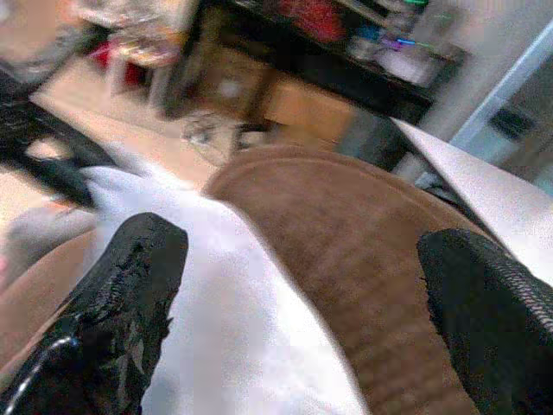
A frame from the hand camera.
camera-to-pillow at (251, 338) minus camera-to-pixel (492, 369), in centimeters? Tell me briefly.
That's about 13.9 centimeters.
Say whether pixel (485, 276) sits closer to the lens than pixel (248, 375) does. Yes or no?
yes
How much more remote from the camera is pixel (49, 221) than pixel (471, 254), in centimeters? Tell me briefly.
Roughly 54.5 centimeters.
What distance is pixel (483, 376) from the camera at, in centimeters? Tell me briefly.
That's 7.2 centimeters.
